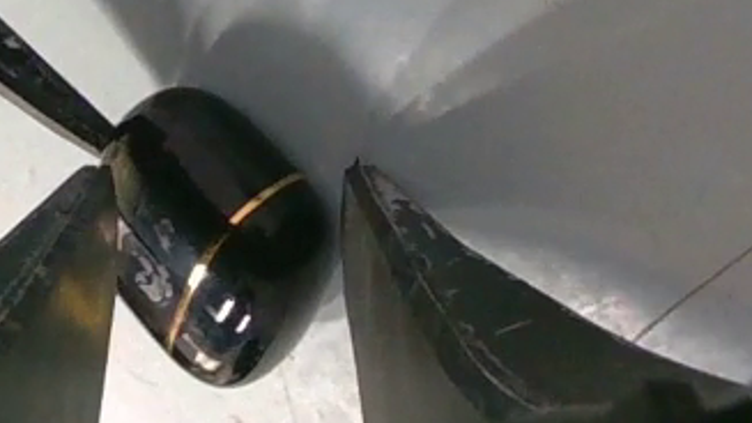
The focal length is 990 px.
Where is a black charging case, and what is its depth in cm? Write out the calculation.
Location: (212, 237)
Edges: (116, 143), (303, 330)
Size in the image = √((303 - 116)² + (330 - 143)²) = 264 px
Physical size ≈ 4.2 cm
Distance from the camera = focal length × physical size / size in the image = 990 × 4.2 / 264 = 15.8 cm
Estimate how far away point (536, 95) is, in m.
0.118
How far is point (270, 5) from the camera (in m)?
0.148
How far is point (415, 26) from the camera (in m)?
0.128
